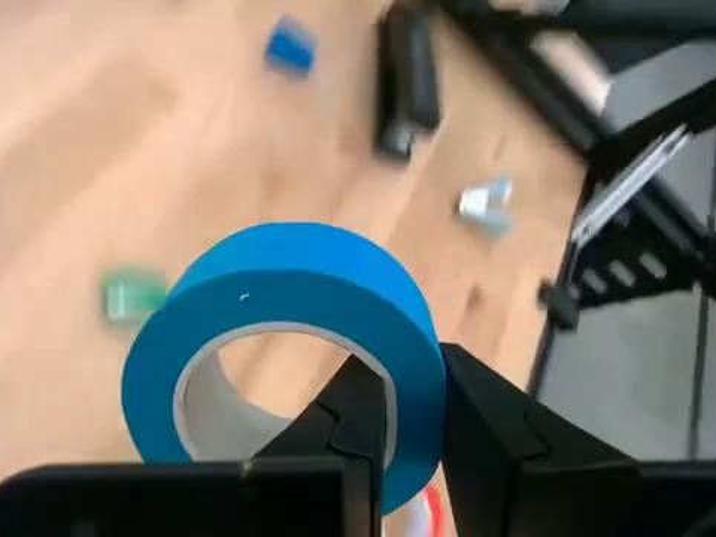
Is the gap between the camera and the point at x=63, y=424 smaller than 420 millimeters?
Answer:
yes
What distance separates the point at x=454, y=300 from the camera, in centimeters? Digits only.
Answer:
41.8
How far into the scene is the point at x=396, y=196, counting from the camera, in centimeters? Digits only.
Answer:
41.7
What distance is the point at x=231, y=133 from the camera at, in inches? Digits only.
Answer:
14.0
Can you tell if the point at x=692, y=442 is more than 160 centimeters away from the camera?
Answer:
yes
